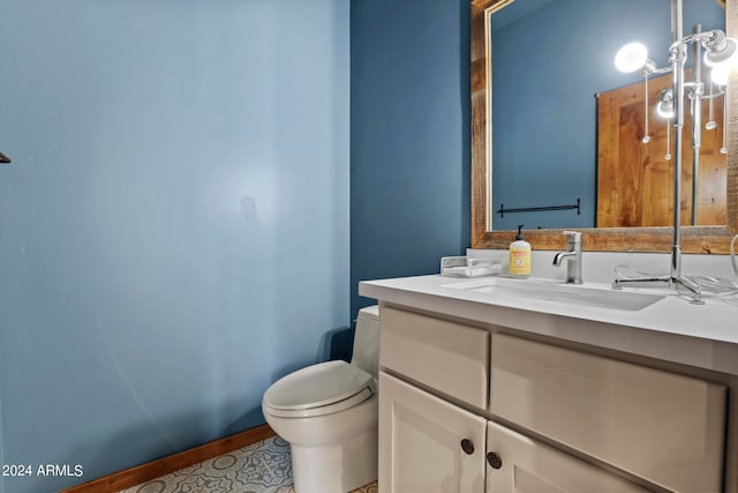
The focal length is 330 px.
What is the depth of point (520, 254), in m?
1.09
